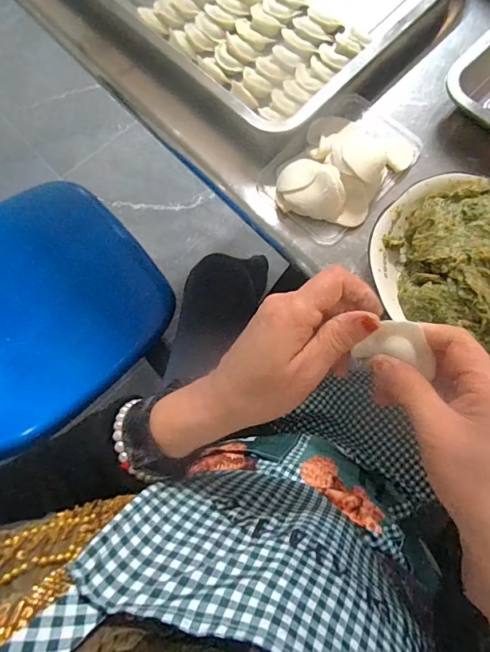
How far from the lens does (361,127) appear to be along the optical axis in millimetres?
453

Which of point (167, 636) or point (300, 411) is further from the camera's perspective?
point (300, 411)

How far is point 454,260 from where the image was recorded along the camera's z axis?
349 mm

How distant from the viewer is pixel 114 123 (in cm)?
141.1

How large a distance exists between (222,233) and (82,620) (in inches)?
45.97

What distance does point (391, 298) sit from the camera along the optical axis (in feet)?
1.269

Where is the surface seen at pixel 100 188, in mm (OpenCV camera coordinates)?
(-458, -467, 1391)

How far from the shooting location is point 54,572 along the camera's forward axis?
0.798ft

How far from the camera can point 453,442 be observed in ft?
0.764

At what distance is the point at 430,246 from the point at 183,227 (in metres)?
1.040

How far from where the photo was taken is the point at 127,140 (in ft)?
4.554

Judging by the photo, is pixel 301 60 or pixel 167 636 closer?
pixel 167 636

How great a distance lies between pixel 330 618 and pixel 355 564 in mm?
66

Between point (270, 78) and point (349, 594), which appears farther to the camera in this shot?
point (270, 78)

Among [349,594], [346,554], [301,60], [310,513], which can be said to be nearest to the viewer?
[349,594]

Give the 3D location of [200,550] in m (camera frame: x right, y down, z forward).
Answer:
(-0.022, 0.129, 0.267)

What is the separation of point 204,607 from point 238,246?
1.153 meters

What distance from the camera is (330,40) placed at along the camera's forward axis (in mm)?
478

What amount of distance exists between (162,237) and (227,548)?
3.754 feet

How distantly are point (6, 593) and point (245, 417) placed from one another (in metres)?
0.139

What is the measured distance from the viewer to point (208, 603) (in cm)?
22.9

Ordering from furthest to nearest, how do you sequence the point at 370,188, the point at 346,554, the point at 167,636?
the point at 370,188
the point at 346,554
the point at 167,636

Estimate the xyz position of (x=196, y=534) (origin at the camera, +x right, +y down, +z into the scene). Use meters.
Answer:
(-0.025, 0.124, 0.277)
